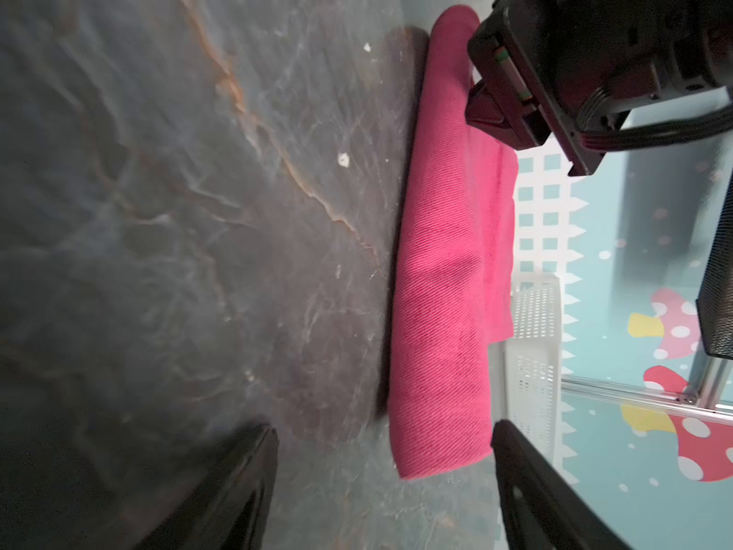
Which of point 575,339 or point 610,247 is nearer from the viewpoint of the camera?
point 610,247

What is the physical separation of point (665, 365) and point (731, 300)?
37.1cm

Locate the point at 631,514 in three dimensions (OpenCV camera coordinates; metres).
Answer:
(0.565, 0.473, 0.630)

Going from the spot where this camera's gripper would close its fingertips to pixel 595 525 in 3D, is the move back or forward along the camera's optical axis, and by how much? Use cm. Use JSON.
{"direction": "back", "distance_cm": 4.0}

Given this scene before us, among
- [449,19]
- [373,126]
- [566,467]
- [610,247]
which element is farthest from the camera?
[566,467]

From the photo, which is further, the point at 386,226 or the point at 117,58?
the point at 386,226

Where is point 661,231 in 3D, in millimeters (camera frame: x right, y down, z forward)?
(600, -82, 589)

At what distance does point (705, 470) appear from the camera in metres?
0.64

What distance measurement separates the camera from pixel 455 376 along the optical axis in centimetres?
15.4

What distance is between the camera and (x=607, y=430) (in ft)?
2.52

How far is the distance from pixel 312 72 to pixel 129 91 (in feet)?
0.22

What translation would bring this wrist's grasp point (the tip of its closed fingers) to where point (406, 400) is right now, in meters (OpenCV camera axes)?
(0.014, 0.009, 0.057)

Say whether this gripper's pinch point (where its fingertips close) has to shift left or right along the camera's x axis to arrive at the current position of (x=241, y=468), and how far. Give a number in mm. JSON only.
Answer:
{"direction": "left", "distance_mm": 35}

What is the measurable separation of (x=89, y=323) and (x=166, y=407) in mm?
26

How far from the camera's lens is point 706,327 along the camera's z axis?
49.8cm

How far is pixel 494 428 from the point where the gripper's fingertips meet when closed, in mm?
33

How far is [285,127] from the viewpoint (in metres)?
0.11

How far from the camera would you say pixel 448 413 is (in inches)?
5.88

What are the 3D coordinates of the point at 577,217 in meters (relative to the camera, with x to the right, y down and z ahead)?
(0.463, -0.118, 0.645)

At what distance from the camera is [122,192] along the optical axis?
69 mm

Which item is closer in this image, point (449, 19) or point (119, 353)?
point (119, 353)

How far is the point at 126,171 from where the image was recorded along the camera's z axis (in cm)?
6.9

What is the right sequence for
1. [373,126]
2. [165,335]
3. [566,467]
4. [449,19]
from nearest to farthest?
[165,335], [373,126], [449,19], [566,467]

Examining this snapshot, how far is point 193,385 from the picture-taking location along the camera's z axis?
0.08 metres

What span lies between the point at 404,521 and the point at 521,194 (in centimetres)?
65.1

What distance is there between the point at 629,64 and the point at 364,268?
0.14 m

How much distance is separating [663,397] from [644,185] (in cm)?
54.0
